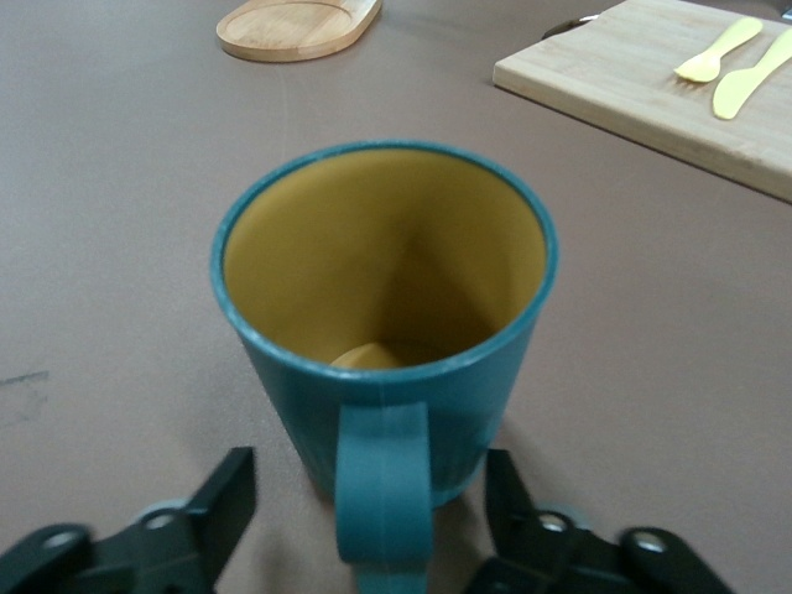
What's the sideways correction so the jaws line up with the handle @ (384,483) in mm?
8mm right
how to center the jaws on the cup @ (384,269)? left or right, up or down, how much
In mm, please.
5mm right / 73mm up
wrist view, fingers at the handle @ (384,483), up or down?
up
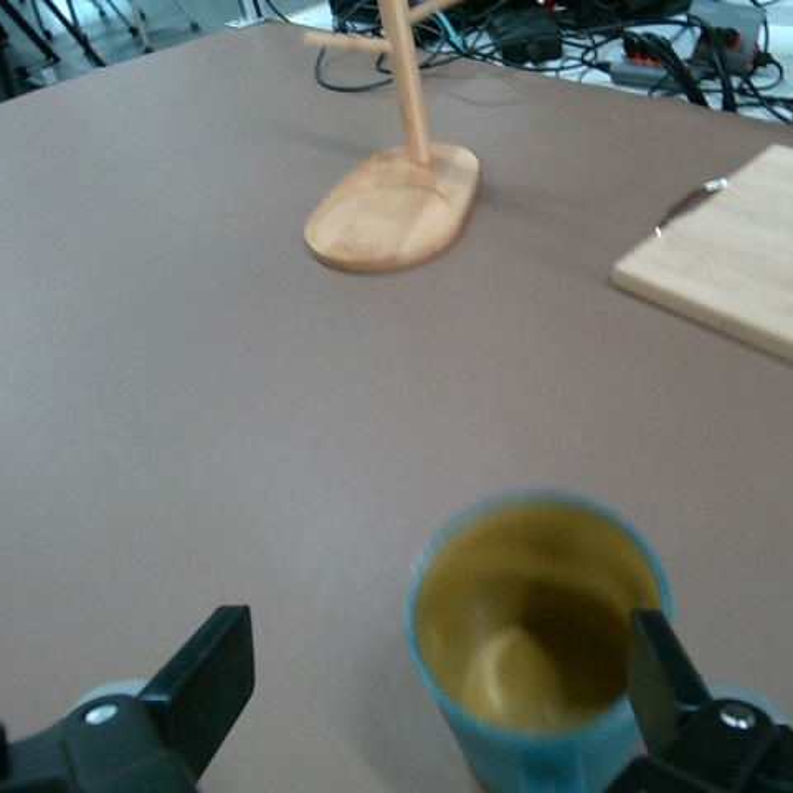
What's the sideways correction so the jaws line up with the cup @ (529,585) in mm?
30mm right
